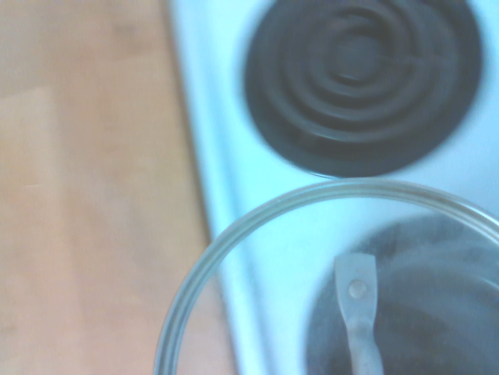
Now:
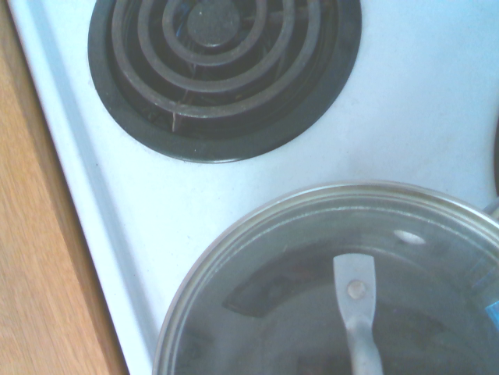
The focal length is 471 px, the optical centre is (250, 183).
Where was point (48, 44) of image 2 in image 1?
[216, 56]
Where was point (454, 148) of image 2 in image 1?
out of view
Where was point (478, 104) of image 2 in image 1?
out of view
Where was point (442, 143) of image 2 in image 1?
out of view
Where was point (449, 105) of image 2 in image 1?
out of view
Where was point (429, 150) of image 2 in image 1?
out of view
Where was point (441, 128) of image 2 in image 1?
out of view
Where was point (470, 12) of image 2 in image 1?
out of view
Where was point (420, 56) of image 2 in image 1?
out of view
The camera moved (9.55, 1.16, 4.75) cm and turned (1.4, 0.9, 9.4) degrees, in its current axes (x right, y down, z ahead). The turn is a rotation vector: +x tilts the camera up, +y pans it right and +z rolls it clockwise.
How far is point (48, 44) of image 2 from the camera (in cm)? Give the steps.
In image 1: (216, 56)
Lens distortion: small
With the camera's turn undone = (216, 56) rotated by (-1.4, -0.9, -9.4) degrees = (190, 76)
Parallax in x = 190 - 48 = 142 px
Pixels from centre = 190 - 250 = -60 px
Depth = (focal length * move right - pixels from centre * move ahead) / parallax = (471 * 9.55 - (-60) * 4.75) / 142 = (4498.05 - (-285)) / 142 = 4783.05 / 142 = 33.7 cm
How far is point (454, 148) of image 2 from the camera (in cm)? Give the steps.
In image 1: out of view, so can't triangulate
Depth by eye ~ 28.7 cm
